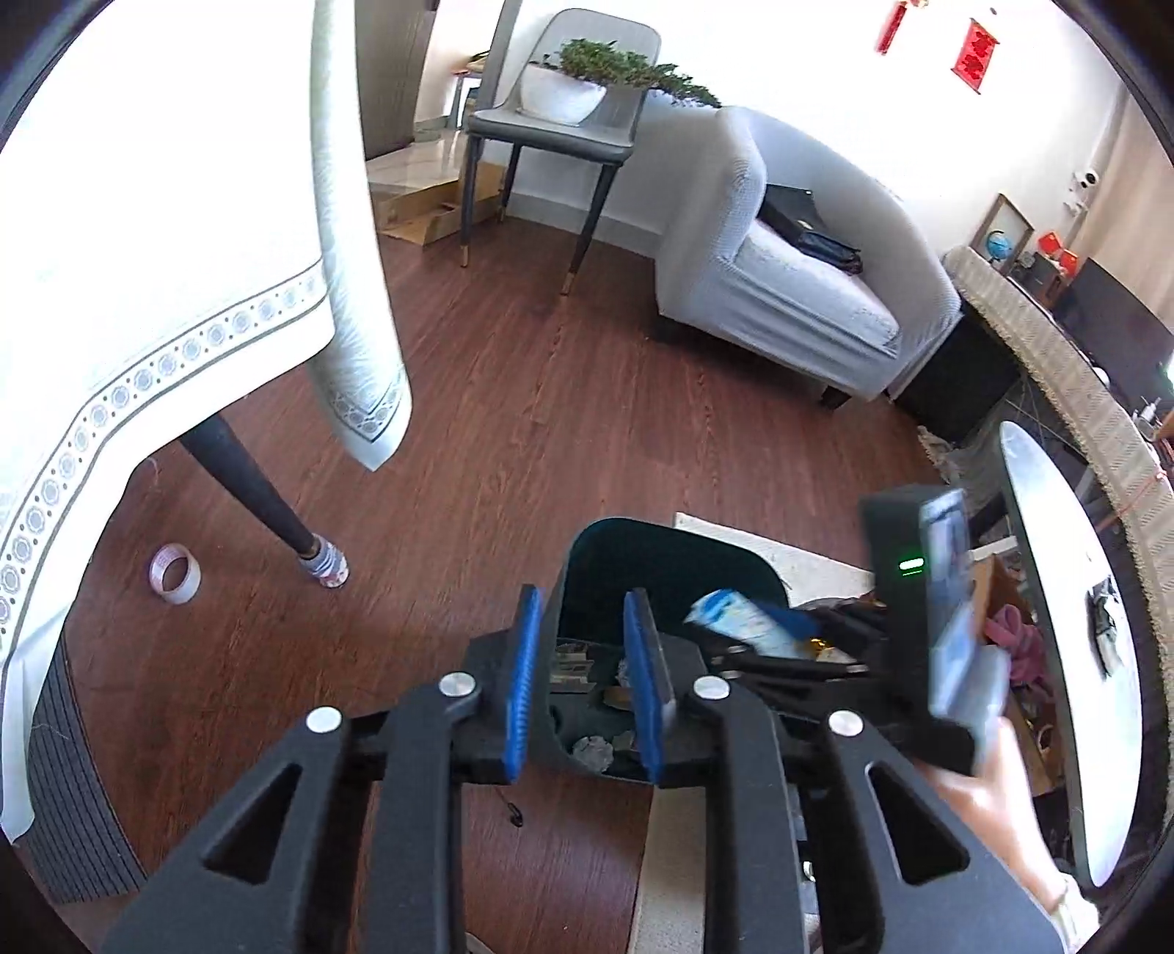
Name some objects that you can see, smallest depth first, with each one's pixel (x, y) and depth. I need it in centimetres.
dark green trash bin: [611, 558], 43.6 cm
gray armchair: [720, 272], 84.8 cm
gray chair: [606, 137], 85.3 cm
black bag: [792, 213], 94.5 cm
cardboard box: [426, 216], 119.6 cm

